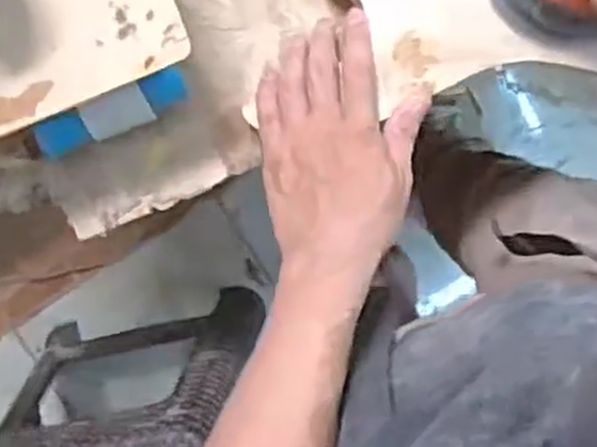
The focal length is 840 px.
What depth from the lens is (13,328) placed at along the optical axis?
1390mm

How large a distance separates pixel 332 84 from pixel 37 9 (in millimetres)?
198

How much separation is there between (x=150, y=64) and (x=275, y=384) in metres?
0.198

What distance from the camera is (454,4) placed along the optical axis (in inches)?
22.54

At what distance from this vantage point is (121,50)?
489 millimetres

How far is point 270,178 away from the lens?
0.569 m

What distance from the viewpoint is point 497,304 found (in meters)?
0.535

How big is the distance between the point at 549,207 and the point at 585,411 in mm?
446

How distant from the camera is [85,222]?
25.18 inches

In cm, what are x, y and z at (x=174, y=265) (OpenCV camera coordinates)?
(-21.0, 6.6, 140.1)

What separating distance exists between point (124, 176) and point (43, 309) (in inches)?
32.84

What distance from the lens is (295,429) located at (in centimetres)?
44.4

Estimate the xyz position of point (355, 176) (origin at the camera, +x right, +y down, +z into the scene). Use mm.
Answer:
(35, -31, 545)

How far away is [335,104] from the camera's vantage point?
559 mm

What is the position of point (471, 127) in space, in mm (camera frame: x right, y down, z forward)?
(254, -147, 1280)

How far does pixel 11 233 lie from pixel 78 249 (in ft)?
0.383

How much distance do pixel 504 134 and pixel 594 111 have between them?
0.156 meters

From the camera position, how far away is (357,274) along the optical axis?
0.526 m
